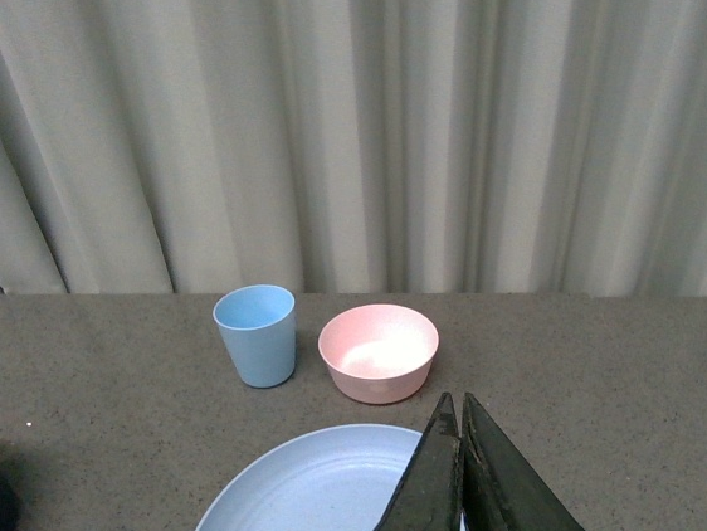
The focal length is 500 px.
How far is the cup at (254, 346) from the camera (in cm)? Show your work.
Physical span ≈ 10.3 cm
Opposite edges: (254, 286), (254, 386)
Span in the image = 386 - 286 = 100 px
Distance = focal length · physical span / span in the image = 500 · 10.3 / 100 = 51.5 cm
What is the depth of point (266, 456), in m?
0.390
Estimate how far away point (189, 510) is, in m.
0.390
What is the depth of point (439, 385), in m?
0.510
